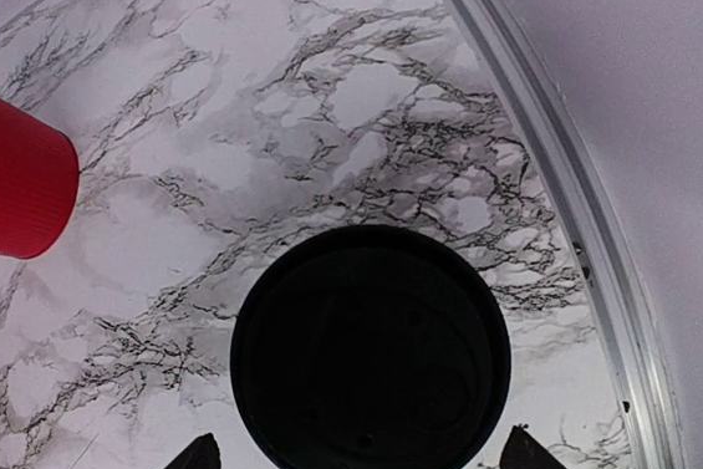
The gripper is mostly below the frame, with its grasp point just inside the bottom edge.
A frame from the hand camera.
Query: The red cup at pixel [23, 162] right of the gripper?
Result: no
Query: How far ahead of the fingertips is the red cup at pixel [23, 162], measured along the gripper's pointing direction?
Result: about 15.3 centimeters
